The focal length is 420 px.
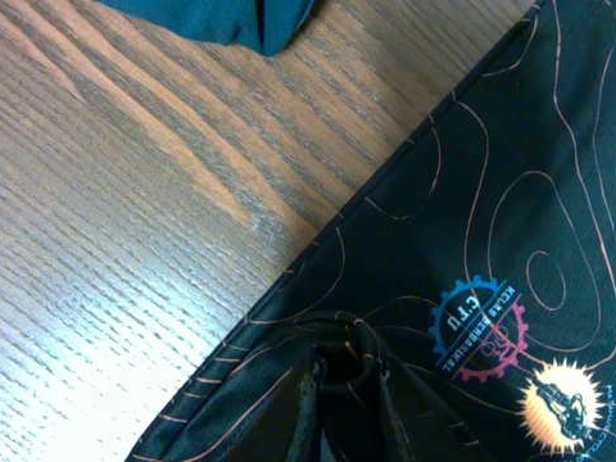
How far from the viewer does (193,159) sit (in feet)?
0.515

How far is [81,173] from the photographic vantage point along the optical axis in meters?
0.155

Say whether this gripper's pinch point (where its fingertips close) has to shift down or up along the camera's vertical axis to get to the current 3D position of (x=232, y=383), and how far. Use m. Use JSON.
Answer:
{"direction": "down", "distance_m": 0.021}

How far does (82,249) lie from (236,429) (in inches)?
3.31

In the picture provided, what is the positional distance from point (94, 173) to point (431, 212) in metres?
0.125

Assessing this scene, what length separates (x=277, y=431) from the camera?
0.206ft

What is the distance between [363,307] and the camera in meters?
0.159

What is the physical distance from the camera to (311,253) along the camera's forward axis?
0.158 metres

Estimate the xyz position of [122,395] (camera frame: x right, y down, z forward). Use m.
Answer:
(-0.065, 0.059, 0.154)

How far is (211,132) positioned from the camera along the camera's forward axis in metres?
0.158

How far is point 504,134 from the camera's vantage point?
16.4 centimetres

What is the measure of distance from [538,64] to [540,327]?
0.361 ft

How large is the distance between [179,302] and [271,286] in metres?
0.033

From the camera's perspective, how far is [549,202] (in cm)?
16.5

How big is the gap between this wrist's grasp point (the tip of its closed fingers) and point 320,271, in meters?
0.066

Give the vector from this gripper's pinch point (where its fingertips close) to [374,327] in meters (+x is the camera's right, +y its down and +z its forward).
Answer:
(0.017, 0.003, 0.063)

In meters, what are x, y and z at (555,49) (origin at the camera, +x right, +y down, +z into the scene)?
(0.105, -0.077, 0.166)

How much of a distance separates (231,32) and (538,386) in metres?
0.179

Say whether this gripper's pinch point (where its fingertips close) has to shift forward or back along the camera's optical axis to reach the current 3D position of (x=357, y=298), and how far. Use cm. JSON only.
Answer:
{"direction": "forward", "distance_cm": 6.4}

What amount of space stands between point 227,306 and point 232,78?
8.4 centimetres

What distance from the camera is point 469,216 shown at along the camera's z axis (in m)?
0.162

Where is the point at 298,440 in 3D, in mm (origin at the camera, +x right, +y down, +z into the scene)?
(-2, 38, 76)
